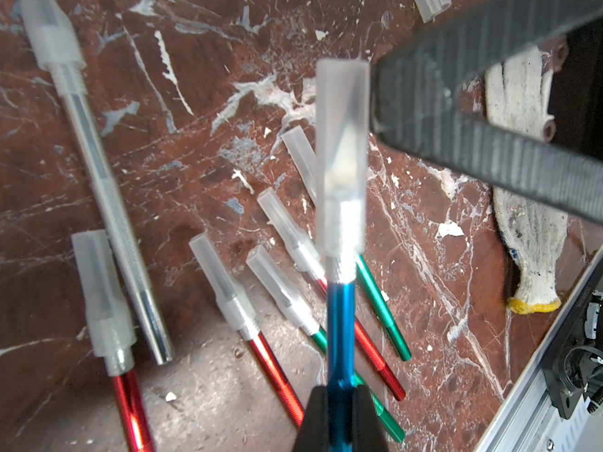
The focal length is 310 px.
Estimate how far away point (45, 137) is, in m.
0.107
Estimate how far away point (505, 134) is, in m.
0.057
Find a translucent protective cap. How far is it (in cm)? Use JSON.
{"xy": [231, 297], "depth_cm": 13.1}
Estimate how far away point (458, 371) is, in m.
0.228
